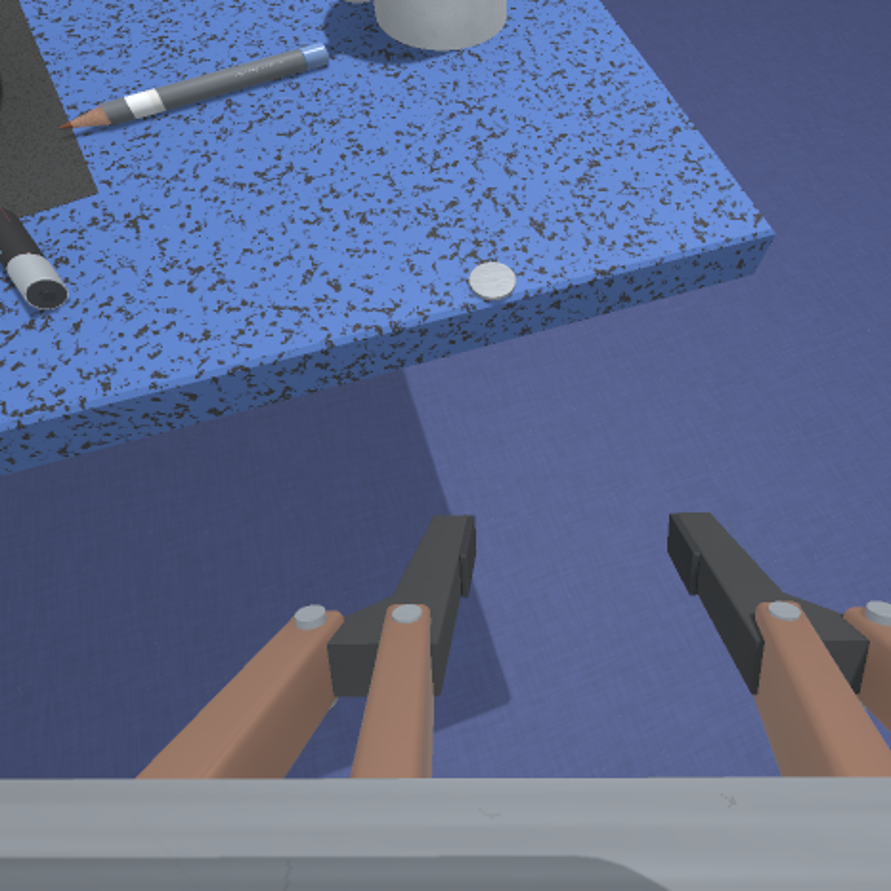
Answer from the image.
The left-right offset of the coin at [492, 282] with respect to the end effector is 25 mm left.
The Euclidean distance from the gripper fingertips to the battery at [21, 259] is 241 mm.
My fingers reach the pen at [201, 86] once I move 171 mm left, 145 mm up and 200 mm forward.
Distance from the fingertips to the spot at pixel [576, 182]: 204 mm.
